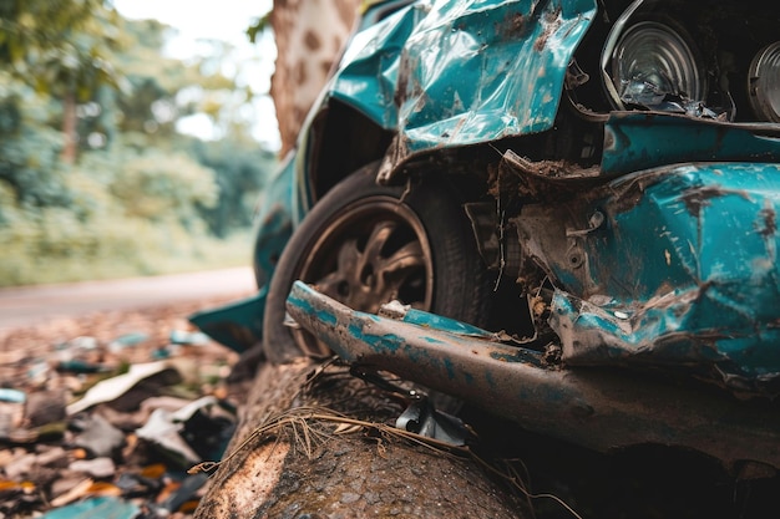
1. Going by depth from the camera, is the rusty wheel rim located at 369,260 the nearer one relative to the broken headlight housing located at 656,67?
nope
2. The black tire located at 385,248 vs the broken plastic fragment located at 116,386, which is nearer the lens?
black tire
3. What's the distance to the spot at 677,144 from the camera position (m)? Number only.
1.355
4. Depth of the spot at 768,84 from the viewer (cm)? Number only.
150.7
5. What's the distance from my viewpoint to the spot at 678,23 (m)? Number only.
1.501
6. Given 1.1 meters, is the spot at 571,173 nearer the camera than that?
nope
